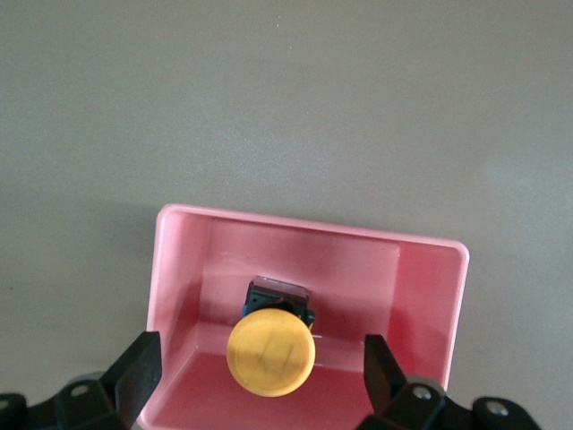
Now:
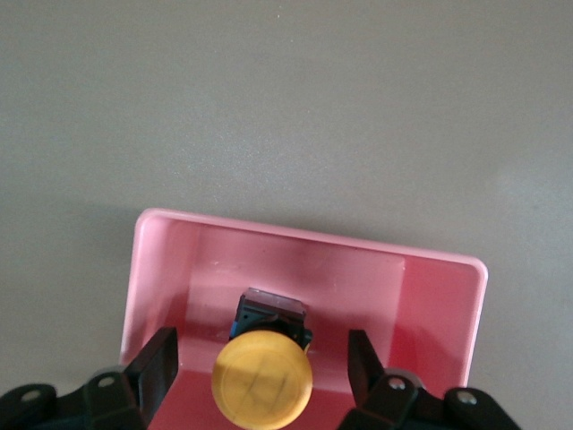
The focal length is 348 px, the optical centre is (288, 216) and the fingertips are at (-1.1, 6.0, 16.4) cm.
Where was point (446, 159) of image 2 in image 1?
[436, 154]
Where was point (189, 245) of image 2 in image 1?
[201, 238]
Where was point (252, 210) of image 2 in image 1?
[258, 204]
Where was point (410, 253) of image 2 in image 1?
[402, 238]
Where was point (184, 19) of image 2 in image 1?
[191, 30]
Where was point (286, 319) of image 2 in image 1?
[291, 301]
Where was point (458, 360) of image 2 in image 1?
[444, 337]
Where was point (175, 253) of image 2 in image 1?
[189, 246]
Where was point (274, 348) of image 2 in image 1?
[280, 323]
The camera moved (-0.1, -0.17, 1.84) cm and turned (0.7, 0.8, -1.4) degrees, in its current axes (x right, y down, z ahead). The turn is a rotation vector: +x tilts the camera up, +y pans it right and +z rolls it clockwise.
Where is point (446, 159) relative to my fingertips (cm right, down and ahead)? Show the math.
Match in image 1: (436, 154)
Lens distortion: small
Corrected for the turn = (436, 154) rotated by (-0.7, -0.8, 1.4) degrees = (431, 162)
Disparity in x = 431 - 446 = -15 px
Pixels from centre = 431 - 288 = 143 px
Depth = (focal length * move right - pixels from centre * move ahead) / disparity = (348 * (-0.1) - 143 * 1.84) / (-15) = (-34.8 - 263.12) / (-15) = -297.92 / (-15) = 19.9 cm
Right of the camera = (x - centre x) * depth / focal length = (446 - 288) * 19.9 / 348 = 9.0 cm
Down from the camera = (y - centre y) * depth / focal length = (159 - 216) * 19.9 / 348 = -3.3 cm
Offset = (right, down, depth) - fingertips = (9.0, -3.3, 19.9) - (-1.1, 6.0, 16.4) = (10.1, -9.3, 3.5) cm
Between the fingers? no
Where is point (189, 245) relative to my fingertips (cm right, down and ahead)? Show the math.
Match in image 1: (201, 238)
Lens distortion: small
Corrected for the turn = (201, 238) rotated by (-0.7, -0.8, 1.4) degrees = (195, 240)
Disparity in x = 195 - 189 = 6 px, too small to triangulate
Depth by eye ≈ 19.4 cm
Right of the camera = (x - centre x) * depth / focal length = (189 - 288) * 19.4 / 348 = -5.5 cm
Down from the camera = (y - centre y) * depth / focal length = (245 - 216) * 19.4 / 348 = 1.6 cm
Offset = (right, down, depth) - fingertips = (-5.5, 1.6, 19.4) - (-1.1, 6.0, 16.4) = (-4.4, -4.4, 3.0) cm
Between the fingers? no
